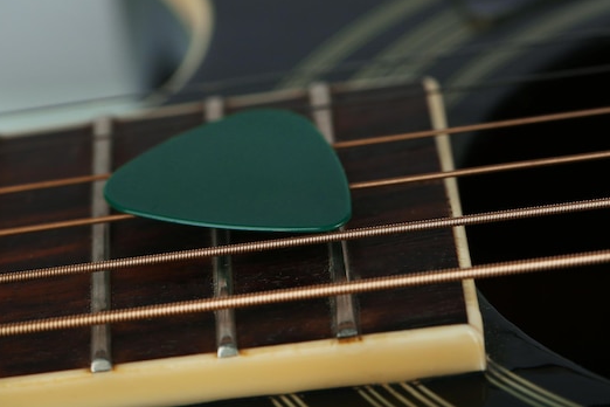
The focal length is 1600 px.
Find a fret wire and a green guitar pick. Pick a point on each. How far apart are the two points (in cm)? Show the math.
Fret wire: pixel (221, 264), depth ≈ 19.5 cm
Green guitar pick: pixel (240, 176), depth ≈ 20.3 cm
Offset across the image ≈ 1.1 cm
Depth offset = 20.3 − 19.5 = 0.8 cm
Total distance = √(offset across the image² + depth offset²) = √(1.1² + 0.8²) = 1.4 cm
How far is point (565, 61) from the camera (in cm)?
23.6
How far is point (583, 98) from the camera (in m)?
0.24
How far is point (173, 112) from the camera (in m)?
0.23
